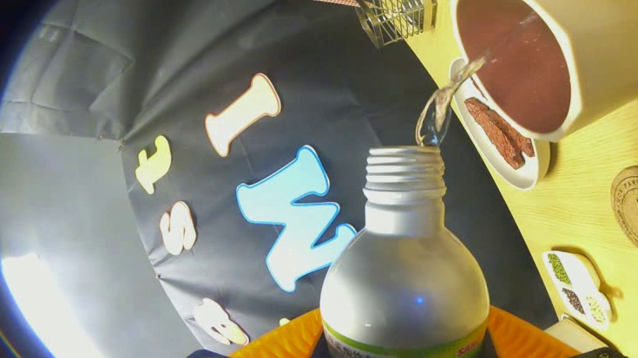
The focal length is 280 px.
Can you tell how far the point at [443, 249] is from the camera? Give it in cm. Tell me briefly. 8.5 centimeters or so.
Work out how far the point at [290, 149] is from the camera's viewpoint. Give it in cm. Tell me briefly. The camera is 71.2 centimeters from the point at [290, 149].
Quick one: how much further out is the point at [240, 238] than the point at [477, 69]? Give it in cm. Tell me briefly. Around 65.9 centimeters deeper.
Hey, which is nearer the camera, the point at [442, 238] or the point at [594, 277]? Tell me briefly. Going with the point at [442, 238].
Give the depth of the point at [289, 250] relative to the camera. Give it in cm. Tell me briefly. Around 70.0 centimeters.
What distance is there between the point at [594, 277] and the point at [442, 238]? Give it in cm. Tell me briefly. My estimate is 31.0 centimeters.
